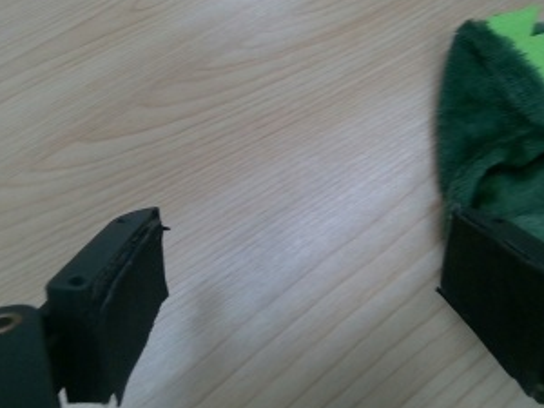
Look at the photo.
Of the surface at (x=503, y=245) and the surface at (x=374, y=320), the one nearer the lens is the surface at (x=503, y=245).
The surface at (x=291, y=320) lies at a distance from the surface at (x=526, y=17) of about 15.7 centimetres.
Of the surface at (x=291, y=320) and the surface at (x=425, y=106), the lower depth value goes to the surface at (x=291, y=320).
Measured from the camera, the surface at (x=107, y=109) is 17.1 centimetres away.
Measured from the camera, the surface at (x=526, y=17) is 16.6 centimetres away.
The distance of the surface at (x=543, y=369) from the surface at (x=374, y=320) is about 7.4 centimetres.
